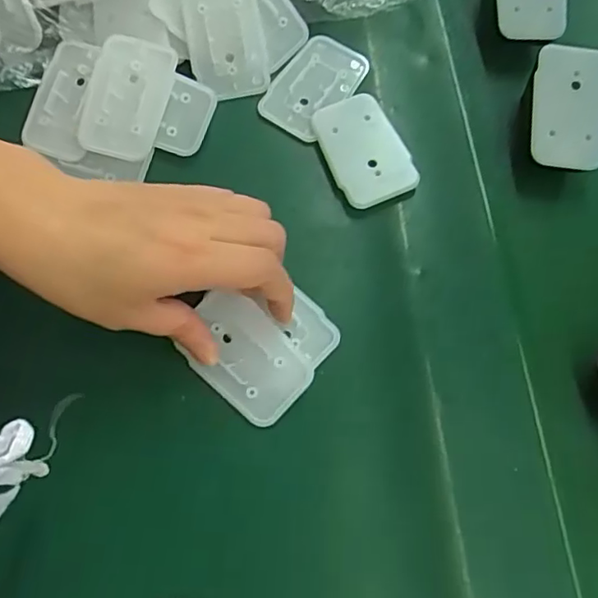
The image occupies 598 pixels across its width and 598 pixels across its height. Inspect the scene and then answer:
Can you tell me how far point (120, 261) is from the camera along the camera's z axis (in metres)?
0.234

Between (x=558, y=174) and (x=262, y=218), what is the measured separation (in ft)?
0.565

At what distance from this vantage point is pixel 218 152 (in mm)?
335

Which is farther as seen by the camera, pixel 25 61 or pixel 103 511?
pixel 25 61

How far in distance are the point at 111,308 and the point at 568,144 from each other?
0.837ft

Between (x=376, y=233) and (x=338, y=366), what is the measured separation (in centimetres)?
7.8

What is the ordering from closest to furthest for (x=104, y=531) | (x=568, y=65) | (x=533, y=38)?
(x=104, y=531) < (x=568, y=65) < (x=533, y=38)

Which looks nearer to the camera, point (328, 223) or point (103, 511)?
point (103, 511)

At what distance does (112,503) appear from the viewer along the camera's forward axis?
284mm

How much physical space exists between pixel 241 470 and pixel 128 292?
0.364 ft

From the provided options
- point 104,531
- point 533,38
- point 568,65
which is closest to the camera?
point 104,531

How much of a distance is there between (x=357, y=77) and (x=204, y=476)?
242mm

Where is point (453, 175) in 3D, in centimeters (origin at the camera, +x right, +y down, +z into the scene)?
(8.9, -7.1, 33.4)

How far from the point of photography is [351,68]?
345 mm

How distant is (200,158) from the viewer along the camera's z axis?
33.2 centimetres

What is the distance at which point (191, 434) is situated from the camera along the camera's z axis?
11.54 inches

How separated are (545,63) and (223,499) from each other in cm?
28.5

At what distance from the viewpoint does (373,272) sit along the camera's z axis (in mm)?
317

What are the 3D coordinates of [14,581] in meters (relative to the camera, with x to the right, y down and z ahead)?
(-0.130, 0.129, 0.269)

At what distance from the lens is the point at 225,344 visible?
0.301 m

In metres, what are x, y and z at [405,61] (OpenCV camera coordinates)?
(0.063, -0.142, 0.342)

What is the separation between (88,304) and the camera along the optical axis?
24.5 cm
